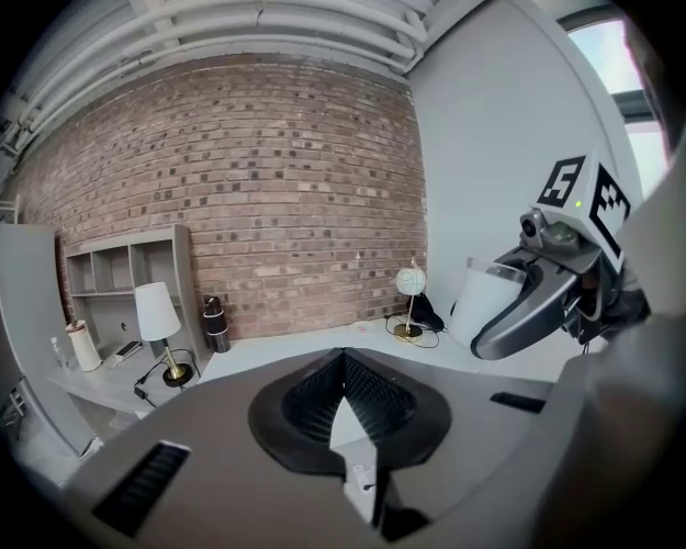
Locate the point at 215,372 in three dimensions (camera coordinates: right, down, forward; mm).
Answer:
(-488, 381, 490)

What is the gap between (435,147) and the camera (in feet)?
2.77

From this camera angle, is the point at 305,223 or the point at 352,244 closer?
the point at 305,223

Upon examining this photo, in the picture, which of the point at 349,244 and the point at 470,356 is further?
the point at 349,244

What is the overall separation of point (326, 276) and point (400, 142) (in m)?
1.00

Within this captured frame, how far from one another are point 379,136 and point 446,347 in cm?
123.6

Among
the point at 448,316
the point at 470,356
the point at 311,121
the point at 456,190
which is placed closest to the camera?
the point at 470,356

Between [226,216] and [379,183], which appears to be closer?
[226,216]

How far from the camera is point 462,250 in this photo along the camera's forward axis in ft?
2.66

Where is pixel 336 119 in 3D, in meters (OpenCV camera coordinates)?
(-0.038, -0.887, 0.732)

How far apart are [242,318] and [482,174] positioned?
1.42 metres

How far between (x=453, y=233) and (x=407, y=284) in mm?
511

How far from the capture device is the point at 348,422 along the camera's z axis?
0.36m

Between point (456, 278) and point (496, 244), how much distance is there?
30.7cm

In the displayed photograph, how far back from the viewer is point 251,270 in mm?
725

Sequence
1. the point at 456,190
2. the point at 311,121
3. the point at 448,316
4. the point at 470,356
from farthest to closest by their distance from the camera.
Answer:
the point at 448,316, the point at 456,190, the point at 311,121, the point at 470,356

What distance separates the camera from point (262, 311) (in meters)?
0.77

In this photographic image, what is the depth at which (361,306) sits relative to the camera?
95.2 centimetres

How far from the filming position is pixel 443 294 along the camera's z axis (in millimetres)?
955

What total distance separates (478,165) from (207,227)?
1375mm

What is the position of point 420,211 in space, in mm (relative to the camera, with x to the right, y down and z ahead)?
(523, -423, 1008)

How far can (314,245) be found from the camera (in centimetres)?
80.8

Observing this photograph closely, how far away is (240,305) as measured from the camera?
0.73m
